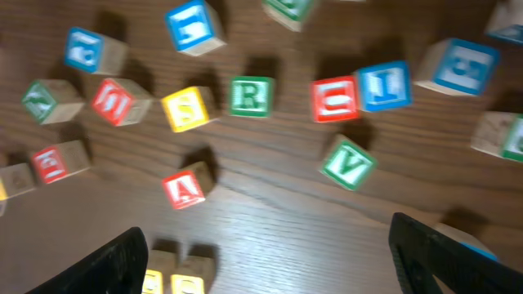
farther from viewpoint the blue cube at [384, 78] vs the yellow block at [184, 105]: The yellow block
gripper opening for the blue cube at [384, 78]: 3.3 cm
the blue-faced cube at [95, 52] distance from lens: 21.4 cm
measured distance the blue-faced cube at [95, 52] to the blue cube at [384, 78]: 22.4 cm
